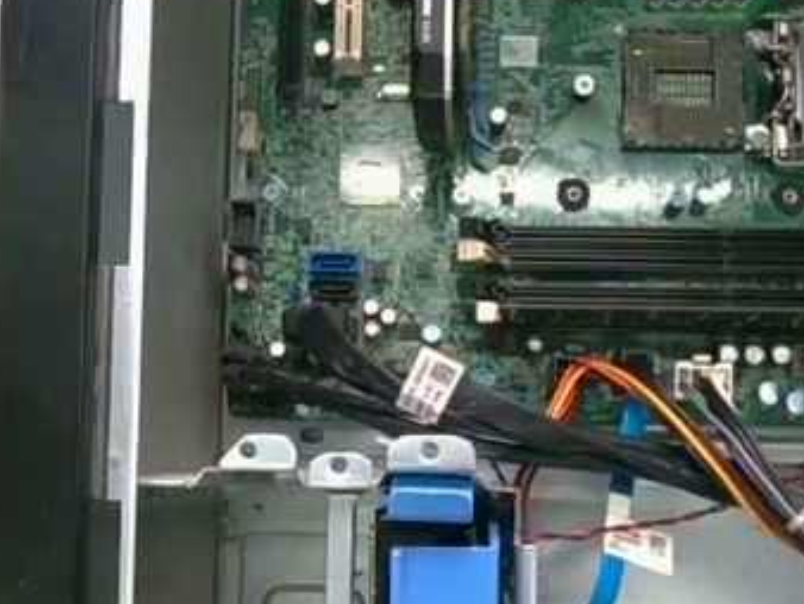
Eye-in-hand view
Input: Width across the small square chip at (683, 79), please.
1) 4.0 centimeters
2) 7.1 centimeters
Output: 1) 4.0 centimeters
